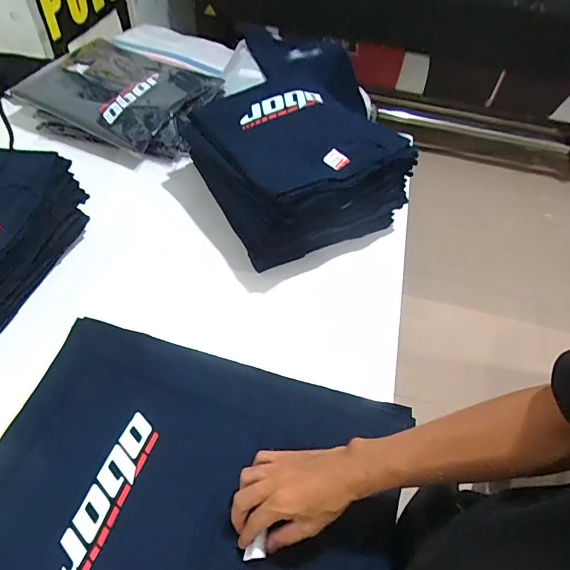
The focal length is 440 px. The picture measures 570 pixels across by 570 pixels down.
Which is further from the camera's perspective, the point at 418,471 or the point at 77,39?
the point at 77,39

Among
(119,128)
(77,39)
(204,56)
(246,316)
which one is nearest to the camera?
(246,316)

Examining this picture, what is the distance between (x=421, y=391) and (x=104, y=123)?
4.511ft

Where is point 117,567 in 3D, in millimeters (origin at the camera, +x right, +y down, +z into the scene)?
(-186, 314, 484)

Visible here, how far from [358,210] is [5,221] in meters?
0.551

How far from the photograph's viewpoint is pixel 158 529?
0.510m

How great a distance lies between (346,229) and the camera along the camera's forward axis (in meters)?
0.802

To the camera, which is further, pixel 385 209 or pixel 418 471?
pixel 385 209

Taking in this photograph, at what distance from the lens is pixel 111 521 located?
508 millimetres

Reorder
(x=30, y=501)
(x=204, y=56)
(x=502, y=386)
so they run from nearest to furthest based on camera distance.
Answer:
1. (x=30, y=501)
2. (x=204, y=56)
3. (x=502, y=386)

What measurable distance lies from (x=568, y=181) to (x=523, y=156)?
15.16 inches

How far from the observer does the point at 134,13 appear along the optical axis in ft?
6.944

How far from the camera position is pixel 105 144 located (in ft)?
2.969

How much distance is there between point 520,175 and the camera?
2.326m

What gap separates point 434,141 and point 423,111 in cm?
30.1

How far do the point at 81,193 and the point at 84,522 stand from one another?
1.649 feet

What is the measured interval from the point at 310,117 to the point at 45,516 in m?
0.726

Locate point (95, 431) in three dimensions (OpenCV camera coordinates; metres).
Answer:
(-0.246, 0.191, 0.568)

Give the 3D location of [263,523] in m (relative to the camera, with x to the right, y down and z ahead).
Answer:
(-0.024, 0.261, 0.477)

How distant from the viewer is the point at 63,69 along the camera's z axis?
3.060 feet

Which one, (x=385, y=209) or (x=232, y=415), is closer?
(x=232, y=415)

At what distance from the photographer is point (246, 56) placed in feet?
3.643

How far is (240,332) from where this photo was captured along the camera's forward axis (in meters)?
0.766
